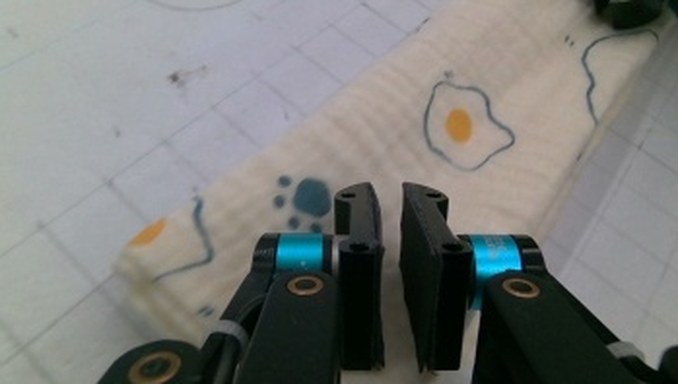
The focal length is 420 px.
how far between the point at column 420, row 177 and the point at column 618, row 84
Use cm. Leave out the unit.
10.0
What distance is the point at column 420, row 177 from the camera at? Use cm. Leave out the unit.
11.0
How much more distant from the viewpoint is the point at column 591, row 99 than the point at column 455, row 317? Use cm. Leave out the unit.
7.0
In this picture, how far from the camera is the point at column 101, row 187? Use cm. Leave out the unit.
12.1
What distance separates the point at column 618, row 84 from the camera? Use cm. Leave out the unit.
15.4
